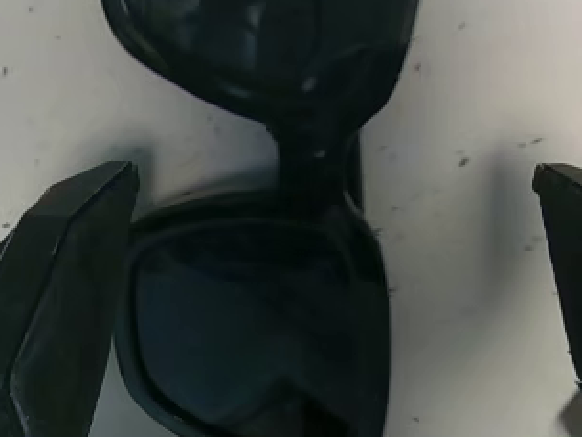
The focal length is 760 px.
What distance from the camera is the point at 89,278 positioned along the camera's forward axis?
10.5 cm

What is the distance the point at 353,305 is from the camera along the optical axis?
14.2 centimetres

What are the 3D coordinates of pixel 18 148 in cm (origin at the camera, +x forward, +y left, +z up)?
(13.5, 5.0, 1.3)

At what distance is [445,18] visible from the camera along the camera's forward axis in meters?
0.138

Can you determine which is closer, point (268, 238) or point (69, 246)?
point (69, 246)

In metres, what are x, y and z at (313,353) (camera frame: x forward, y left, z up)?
(0.148, -0.004, -0.025)

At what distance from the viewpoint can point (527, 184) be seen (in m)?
0.158

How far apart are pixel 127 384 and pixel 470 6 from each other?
0.102 meters

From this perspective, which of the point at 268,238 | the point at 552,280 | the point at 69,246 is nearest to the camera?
the point at 69,246

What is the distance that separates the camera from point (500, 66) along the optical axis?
0.144 meters

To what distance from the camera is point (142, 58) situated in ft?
0.406

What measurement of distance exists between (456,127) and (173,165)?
5.6cm

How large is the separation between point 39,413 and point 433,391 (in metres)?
0.111

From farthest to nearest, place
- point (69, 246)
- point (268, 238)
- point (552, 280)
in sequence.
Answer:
point (552, 280), point (268, 238), point (69, 246)

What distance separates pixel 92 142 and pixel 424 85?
63mm

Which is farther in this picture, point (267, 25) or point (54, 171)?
point (54, 171)

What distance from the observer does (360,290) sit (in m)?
0.142

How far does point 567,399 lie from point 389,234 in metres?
0.067

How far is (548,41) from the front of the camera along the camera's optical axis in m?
0.143

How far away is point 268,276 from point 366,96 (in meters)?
0.039

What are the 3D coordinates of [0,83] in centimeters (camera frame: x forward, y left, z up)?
(12.9, 5.1, 2.4)

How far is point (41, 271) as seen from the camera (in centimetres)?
9.2

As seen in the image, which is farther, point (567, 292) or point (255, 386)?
point (255, 386)
